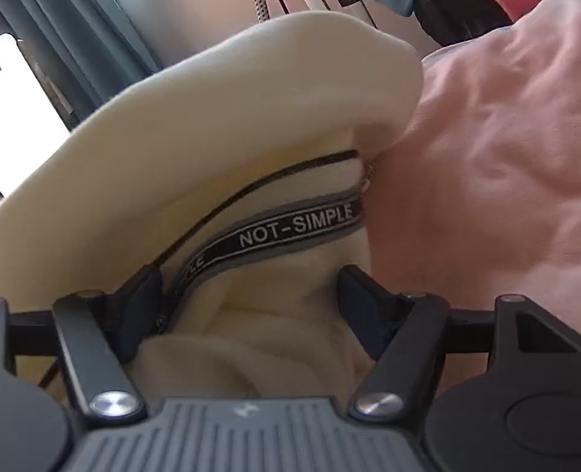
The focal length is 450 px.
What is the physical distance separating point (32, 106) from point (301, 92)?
1.19 metres

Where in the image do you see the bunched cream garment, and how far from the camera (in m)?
(180,131), 0.101 m

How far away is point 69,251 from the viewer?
0.332ft

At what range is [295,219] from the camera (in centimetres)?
12.5

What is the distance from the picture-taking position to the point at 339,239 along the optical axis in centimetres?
12.9

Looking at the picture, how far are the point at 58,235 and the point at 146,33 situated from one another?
1543mm

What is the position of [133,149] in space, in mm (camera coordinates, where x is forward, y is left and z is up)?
(98, 36, 19)

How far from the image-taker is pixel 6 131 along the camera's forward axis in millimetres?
945

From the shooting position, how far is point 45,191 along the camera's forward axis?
0.311 ft

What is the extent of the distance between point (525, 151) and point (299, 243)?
5.51 inches

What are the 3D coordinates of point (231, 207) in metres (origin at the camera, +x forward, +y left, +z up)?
(0.121, 0.016, 0.008)

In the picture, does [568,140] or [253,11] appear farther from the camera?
[253,11]

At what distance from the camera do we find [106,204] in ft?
0.33

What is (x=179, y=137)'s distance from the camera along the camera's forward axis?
3.99 inches

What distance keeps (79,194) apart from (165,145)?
0.02 m

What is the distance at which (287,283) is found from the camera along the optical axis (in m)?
0.12

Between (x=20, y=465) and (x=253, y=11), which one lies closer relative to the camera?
(x=20, y=465)

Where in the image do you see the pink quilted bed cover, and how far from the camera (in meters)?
(546, 185), 0.181 meters

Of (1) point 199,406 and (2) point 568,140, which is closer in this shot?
(1) point 199,406
